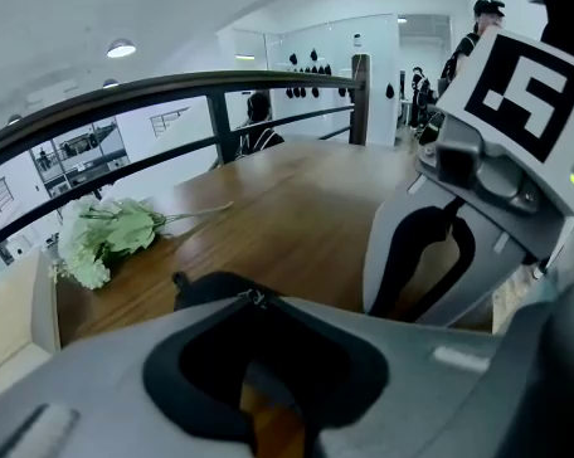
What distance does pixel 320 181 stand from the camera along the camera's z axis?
390 millimetres

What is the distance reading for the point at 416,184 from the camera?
122 millimetres

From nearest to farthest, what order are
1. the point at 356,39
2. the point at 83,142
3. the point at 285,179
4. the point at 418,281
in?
the point at 418,281 < the point at 285,179 < the point at 356,39 < the point at 83,142

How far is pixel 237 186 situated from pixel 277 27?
14.521 feet

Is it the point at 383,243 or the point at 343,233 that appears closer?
the point at 383,243

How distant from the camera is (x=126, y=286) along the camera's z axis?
7.35 inches

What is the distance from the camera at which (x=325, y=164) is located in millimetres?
471

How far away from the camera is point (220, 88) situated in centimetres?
51.9

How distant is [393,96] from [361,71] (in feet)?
6.400

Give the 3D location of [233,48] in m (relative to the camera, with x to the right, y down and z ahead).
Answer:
(-0.811, -3.063, 2.286)

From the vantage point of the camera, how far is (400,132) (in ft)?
11.393

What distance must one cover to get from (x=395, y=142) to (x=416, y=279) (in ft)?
13.475

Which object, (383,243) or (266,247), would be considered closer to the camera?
(383,243)

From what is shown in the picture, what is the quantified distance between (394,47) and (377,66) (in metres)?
0.458

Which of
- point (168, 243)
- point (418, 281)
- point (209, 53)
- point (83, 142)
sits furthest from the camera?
point (83, 142)

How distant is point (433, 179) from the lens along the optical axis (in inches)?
4.39

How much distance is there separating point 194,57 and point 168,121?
2.449 m

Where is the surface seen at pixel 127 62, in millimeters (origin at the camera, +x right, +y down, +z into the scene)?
(-3525, -3753, 2377)

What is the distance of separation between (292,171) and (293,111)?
4.059 m

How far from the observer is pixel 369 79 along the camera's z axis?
146.7 cm

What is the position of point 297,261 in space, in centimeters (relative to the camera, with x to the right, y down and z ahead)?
(1.3, 3.8, 22.7)

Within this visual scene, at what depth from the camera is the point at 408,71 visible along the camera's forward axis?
291.4 cm

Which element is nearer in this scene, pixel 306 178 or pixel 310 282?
pixel 310 282
